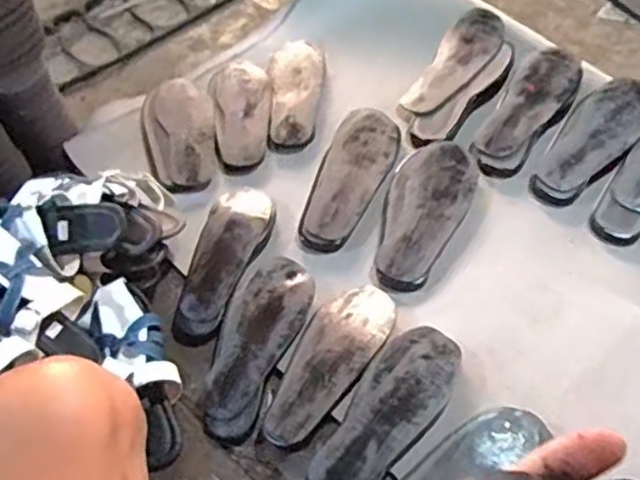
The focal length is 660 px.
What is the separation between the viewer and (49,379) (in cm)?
45.3

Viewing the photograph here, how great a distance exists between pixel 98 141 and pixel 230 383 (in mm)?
489

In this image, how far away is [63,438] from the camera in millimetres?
437

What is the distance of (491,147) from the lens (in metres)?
1.008

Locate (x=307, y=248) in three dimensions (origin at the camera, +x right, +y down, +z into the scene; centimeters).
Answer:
(-1.8, 1.1, 94.3)

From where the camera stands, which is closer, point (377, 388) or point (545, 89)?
point (377, 388)

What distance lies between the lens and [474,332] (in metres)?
0.823

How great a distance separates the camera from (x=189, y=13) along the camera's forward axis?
128.3 centimetres

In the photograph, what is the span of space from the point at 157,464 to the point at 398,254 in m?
0.407

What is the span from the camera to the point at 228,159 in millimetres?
1042

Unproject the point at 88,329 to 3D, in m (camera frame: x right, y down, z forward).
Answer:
(-0.295, 0.114, 0.844)

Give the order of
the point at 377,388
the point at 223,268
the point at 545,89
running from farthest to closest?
the point at 545,89
the point at 223,268
the point at 377,388

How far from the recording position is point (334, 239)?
94.9cm

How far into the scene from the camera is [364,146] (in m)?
1.026

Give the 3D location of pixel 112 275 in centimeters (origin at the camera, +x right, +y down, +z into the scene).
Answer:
(-27.3, 4.6, 87.1)

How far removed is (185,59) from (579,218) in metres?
0.736

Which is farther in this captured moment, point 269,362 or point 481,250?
point 481,250

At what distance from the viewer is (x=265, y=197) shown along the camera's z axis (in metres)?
0.995

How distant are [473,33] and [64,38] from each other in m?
0.776

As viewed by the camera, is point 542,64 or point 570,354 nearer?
point 570,354

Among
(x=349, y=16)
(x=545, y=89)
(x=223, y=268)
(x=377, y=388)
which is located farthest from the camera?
(x=349, y=16)

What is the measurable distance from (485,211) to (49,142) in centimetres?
67.6

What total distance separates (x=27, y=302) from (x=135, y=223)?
0.160 metres
